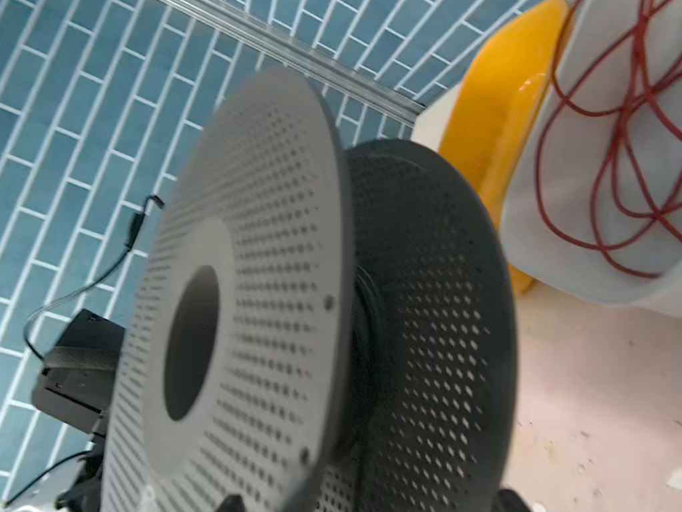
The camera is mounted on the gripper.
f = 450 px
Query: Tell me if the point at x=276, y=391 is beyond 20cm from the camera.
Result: no
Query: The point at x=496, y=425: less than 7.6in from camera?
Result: yes
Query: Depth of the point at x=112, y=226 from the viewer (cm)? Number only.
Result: 72.7
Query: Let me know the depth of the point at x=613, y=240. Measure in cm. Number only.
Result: 30.0
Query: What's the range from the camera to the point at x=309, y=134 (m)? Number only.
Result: 0.124
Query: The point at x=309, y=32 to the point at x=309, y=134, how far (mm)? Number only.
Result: 725
